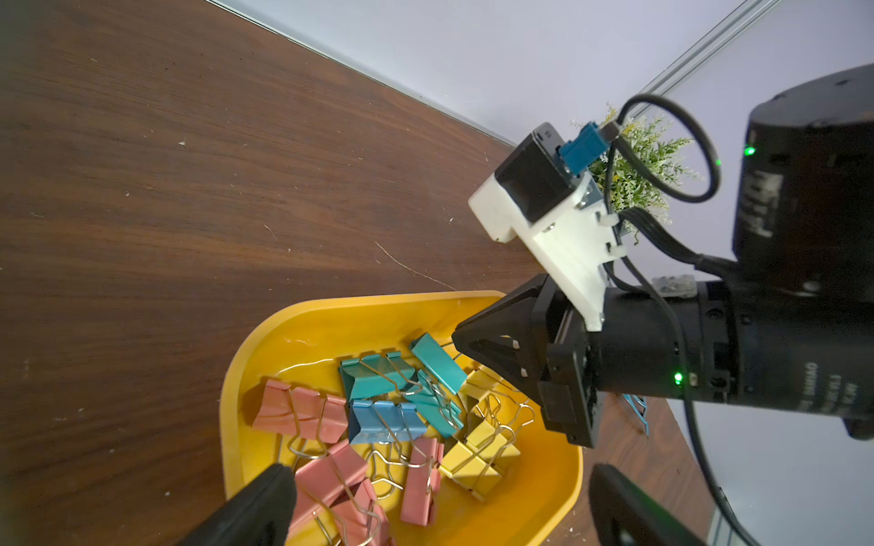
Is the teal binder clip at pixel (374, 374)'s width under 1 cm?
No.
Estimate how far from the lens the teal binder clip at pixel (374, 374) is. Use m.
0.222 m.
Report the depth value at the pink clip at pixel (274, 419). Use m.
0.181 m.
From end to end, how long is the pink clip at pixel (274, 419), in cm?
5.1 cm.
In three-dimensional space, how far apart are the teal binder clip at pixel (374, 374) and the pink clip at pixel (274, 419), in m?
0.067 m.
